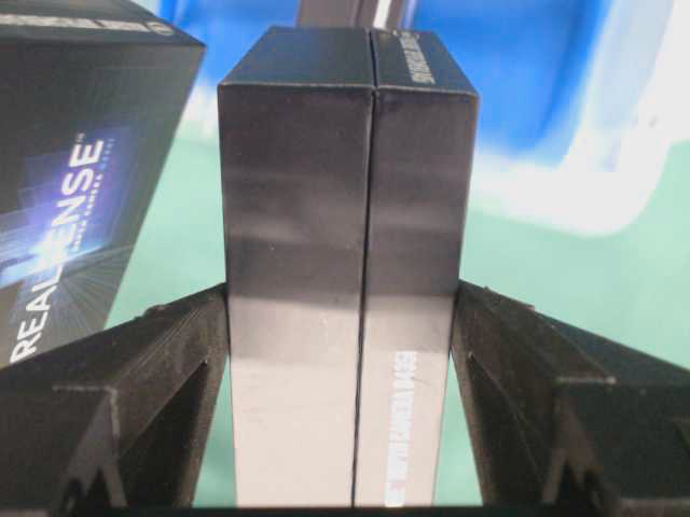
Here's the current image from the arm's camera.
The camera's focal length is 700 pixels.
the surface at (292, 418) depth (m) = 0.157
straight-line distance the surface at (596, 163) to the surface at (311, 185) (m) = 0.352
the surface at (268, 406) depth estimate (m) = 0.156
Euclidean distance the surface at (268, 406) to the surface at (299, 152) (m) = 0.058
straight-line distance the surface at (678, 421) to the surface at (532, 100) (m) = 0.389
the surface at (678, 421) z-depth (m) = 0.081
